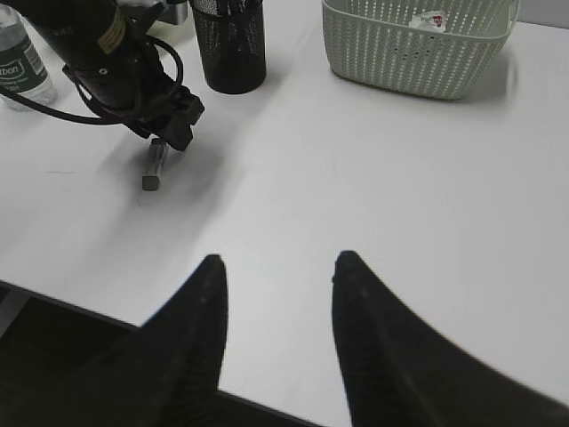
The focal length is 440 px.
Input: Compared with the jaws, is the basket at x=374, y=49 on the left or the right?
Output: right
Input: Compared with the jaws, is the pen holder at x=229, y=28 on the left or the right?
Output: left
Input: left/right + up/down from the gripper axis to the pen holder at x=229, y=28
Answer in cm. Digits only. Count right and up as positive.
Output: -4.7, 4.4
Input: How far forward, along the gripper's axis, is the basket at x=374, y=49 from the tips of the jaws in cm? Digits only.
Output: 39.2
